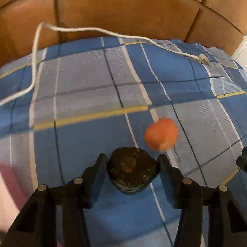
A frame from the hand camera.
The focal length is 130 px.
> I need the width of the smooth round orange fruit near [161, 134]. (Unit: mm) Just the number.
40
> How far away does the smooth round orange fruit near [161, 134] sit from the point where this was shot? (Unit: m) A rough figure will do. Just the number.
0.13
